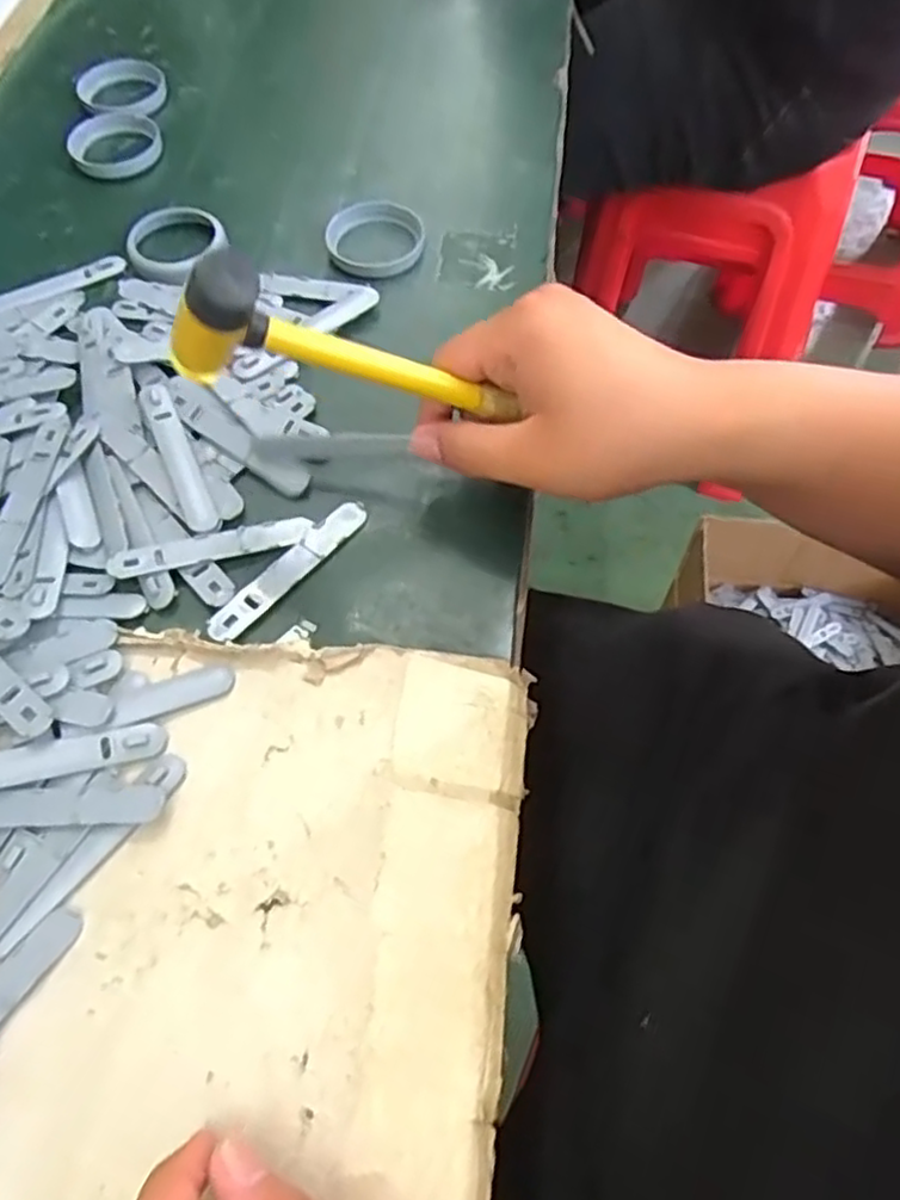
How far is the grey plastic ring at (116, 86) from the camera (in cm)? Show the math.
Opposite edges: (75, 84), (167, 89)
Real size: about 6.6 cm
Size in pixels = sqrt((167 - 75)^2 + (89 - 84)^2) = 92 px
Focal length: about 790 px
Depth = focal length * real size / size in pixels = 790 * 6.6 / 92 = 56.7 cm
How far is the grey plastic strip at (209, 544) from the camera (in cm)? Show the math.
Opposite edges: (105, 569), (311, 528)
Real size: about 9.9 cm
Size in pixels = sqrt((311 - 105)^2 + (569 - 528)^2) = 210 px
Depth = focal length * real size / size in pixels = 790 * 9.9 / 210 = 37.2 cm
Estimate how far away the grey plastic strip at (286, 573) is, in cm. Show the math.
Opposite edges: (211, 638), (361, 505)
Real size: about 9.4 cm
Size in pixels = sqrt((361 - 211)^2 + (638 - 505)^2) = 200 px
Depth = focal length * real size / size in pixels = 790 * 9.4 / 200 = 37.1 cm
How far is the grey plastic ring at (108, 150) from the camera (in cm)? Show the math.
Opposite edges: (65, 146), (163, 146)
Real size: about 6.5 cm
Size in pixels = 163 - 65 = 98 px
Depth = focal length * real size / size in pixels = 790 * 6.5 / 98 = 52.4 cm
